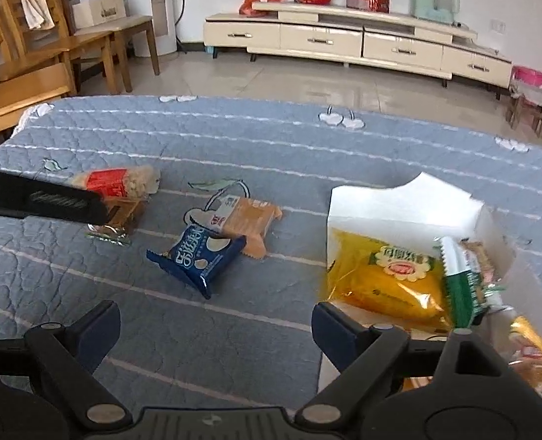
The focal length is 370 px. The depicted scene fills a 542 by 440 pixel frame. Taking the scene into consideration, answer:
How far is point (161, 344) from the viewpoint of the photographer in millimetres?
224

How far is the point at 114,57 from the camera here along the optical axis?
68.87 inches

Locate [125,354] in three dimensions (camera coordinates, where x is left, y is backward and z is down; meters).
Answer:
(0.093, -0.215, 0.088)

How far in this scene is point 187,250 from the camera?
0.844 ft

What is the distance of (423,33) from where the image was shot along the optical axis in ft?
6.792

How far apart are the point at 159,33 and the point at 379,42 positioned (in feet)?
4.966

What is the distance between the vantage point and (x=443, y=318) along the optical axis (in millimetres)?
215

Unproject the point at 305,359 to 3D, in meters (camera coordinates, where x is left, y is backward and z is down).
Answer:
(-0.023, -0.221, 0.087)

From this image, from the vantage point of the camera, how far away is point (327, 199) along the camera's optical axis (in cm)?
35.5

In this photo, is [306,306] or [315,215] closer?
[306,306]

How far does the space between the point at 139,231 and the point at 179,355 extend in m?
0.132

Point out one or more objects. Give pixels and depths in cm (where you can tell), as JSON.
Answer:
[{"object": "yellow pack", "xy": [382, 279], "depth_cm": 22.9}, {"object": "blue cookie pack", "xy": [199, 258], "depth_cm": 25.5}, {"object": "red-banded clear pack", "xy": [111, 181]}, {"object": "green-and-white pack", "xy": [462, 286], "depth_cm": 21.8}, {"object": "brown cracker pack", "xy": [122, 213], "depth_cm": 29.9}, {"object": "white box", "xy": [375, 207], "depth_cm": 33.1}]

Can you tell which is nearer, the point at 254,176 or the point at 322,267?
the point at 322,267

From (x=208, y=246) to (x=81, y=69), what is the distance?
7.449 feet

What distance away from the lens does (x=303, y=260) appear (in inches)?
11.45

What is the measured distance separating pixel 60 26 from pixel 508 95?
2.948 metres

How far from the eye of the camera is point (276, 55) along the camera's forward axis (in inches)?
98.05

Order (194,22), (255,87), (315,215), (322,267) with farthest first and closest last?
(194,22) → (255,87) → (315,215) → (322,267)
